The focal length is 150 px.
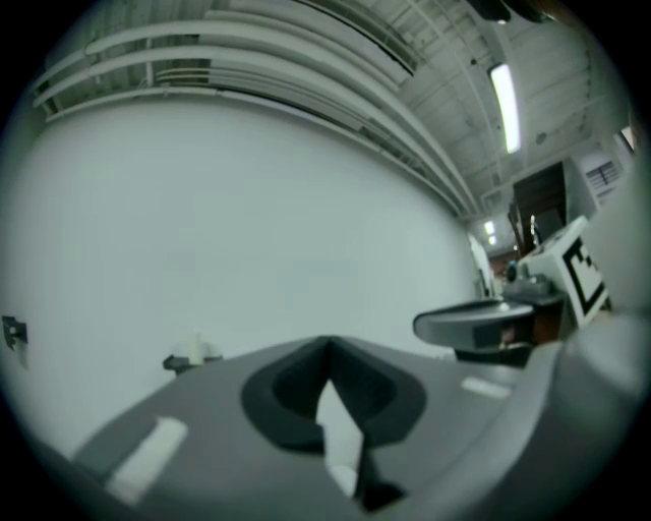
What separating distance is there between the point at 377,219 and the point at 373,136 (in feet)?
3.148

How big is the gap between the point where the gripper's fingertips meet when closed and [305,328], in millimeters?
512

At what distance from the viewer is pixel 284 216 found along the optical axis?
636 millimetres

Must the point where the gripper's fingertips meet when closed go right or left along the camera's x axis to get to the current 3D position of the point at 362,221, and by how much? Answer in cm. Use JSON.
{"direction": "right", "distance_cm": 20.3}

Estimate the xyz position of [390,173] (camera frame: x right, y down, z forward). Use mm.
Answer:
(603, -859, 1301)

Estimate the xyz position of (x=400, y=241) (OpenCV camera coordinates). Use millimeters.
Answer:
(539, -152, 1068)

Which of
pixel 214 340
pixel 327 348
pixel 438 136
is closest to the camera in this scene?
pixel 327 348

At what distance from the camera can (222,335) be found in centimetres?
41.7

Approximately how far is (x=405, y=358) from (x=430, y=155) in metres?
2.435

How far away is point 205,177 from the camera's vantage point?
1.588 feet

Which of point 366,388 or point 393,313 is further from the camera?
point 393,313

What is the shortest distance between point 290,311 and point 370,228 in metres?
0.676

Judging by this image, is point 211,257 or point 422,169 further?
point 422,169

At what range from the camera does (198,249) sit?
1.427 feet

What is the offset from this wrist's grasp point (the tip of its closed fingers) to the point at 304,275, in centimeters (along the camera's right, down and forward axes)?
(-10.3, 0.1, 51.3)

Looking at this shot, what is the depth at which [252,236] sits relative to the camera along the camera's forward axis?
0.546 metres

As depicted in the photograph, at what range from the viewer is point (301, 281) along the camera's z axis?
609 millimetres

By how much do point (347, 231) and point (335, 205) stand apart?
0.163 metres

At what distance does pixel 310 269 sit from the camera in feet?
2.107

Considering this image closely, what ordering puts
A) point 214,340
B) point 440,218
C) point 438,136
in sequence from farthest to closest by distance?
point 440,218
point 438,136
point 214,340

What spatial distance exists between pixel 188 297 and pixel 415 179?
236.6 cm

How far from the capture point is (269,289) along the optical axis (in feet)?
1.756

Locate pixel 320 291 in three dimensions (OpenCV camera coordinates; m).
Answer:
(-0.029, 0.126, 0.642)

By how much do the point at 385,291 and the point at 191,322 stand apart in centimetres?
90.5

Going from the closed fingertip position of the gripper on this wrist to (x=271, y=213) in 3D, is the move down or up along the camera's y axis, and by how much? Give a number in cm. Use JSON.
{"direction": "up", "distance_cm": 26.0}

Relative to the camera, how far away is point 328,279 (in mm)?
675

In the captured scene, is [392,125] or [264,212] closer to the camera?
[264,212]
